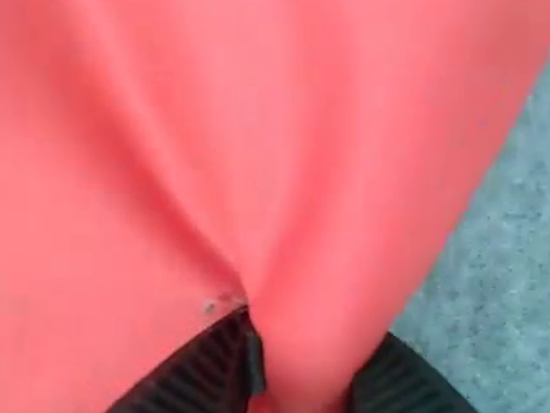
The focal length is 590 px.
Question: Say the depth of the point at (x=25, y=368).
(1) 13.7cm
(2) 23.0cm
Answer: (1) 13.7cm

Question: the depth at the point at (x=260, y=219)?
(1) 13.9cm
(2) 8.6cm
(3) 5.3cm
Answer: (1) 13.9cm

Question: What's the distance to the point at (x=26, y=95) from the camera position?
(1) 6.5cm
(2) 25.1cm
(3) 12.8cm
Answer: (3) 12.8cm

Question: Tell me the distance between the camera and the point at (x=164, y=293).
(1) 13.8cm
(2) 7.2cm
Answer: (1) 13.8cm

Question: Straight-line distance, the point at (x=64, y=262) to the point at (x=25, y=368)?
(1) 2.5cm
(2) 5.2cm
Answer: (1) 2.5cm

